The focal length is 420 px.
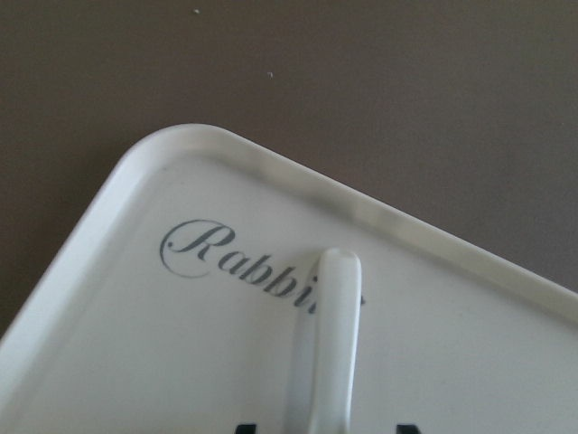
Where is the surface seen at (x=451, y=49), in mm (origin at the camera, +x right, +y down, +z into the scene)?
(82, -85, 214)

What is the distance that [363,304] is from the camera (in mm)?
174

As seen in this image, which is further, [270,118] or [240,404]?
[270,118]

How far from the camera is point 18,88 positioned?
0.195m

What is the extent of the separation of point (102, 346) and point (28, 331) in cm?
2.7

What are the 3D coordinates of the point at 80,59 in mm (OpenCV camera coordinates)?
(-101, -75, 201)

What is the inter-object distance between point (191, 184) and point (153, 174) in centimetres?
1.6

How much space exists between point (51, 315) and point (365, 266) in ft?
0.416

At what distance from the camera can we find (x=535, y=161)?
0.651ft

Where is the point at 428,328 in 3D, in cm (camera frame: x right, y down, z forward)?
(5.7, 4.7, 17.3)

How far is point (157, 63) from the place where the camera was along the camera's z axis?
0.202 meters

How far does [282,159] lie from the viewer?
0.179 metres

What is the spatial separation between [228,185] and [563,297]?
0.148 metres

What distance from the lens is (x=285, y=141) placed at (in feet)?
0.638

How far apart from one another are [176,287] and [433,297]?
0.107 meters

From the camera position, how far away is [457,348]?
0.171 meters

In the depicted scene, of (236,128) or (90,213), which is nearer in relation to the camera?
(90,213)

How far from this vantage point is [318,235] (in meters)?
0.181

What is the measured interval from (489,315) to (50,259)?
0.608 feet

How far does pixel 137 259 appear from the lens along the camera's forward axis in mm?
174

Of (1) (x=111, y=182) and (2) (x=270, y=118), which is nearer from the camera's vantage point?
(1) (x=111, y=182)
